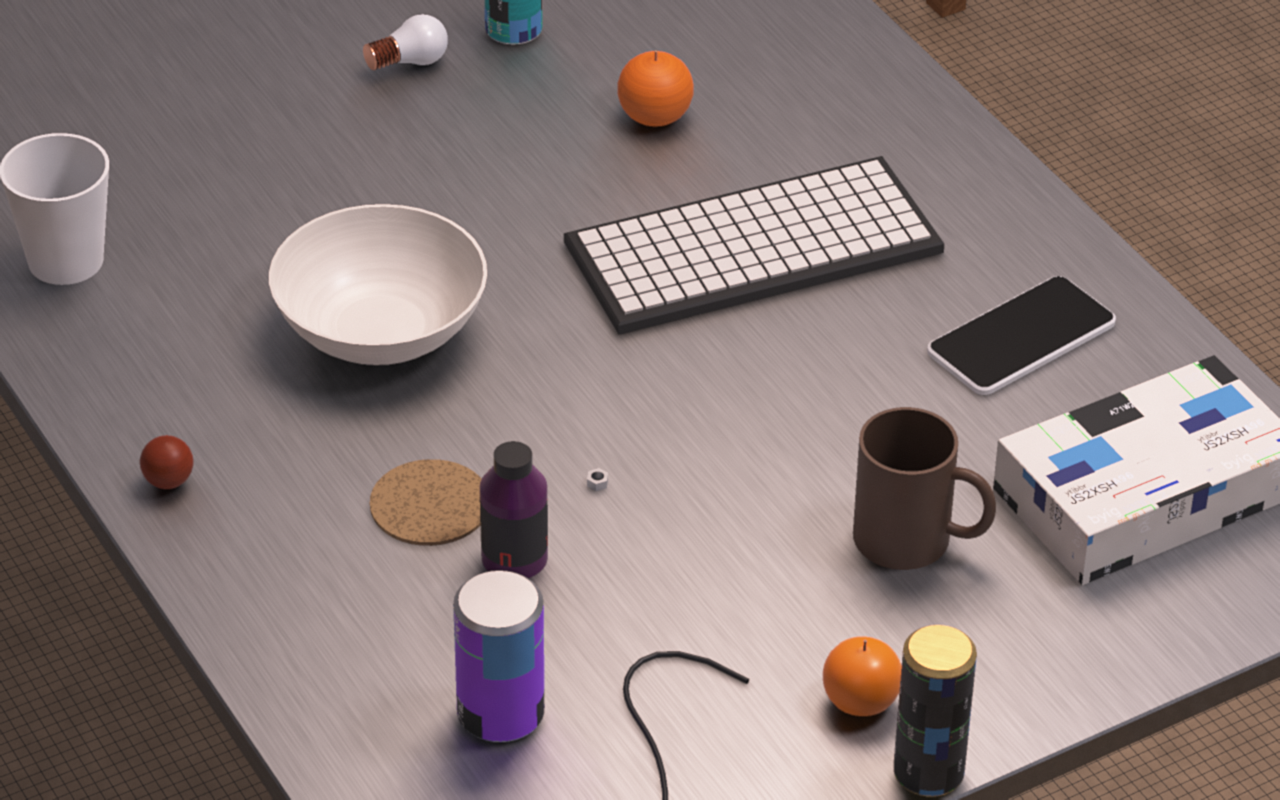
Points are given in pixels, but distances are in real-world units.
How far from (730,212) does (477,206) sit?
222 millimetres

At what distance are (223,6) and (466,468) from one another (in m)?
0.677

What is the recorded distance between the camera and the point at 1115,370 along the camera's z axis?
309.4 cm

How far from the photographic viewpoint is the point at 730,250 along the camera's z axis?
318.0 cm

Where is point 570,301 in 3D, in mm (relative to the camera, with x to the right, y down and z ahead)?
(-59, -84, 3152)

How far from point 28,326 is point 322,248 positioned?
0.255 meters

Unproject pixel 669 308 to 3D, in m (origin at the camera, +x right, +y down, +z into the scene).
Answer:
(0.025, -0.077, 3.125)

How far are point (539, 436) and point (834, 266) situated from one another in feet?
1.047

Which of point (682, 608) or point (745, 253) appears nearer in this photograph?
point (682, 608)

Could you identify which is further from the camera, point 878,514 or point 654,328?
point 654,328

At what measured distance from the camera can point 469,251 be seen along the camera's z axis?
312.1cm

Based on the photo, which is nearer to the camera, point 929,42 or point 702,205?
point 702,205

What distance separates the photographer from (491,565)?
114.25 inches

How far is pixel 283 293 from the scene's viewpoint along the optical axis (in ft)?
10.156

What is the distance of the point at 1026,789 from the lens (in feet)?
9.127

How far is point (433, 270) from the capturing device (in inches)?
123.95

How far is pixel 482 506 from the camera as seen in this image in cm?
287.1
